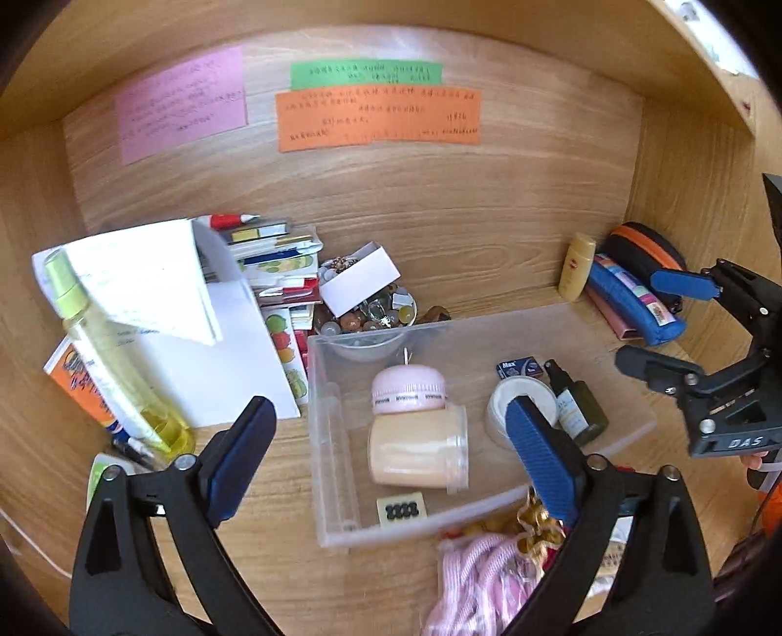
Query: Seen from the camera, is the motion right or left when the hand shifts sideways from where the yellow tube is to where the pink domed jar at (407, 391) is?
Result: Left
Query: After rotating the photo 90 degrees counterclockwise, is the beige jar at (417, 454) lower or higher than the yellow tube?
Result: Lower
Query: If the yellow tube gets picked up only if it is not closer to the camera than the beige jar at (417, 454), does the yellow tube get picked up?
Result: Yes
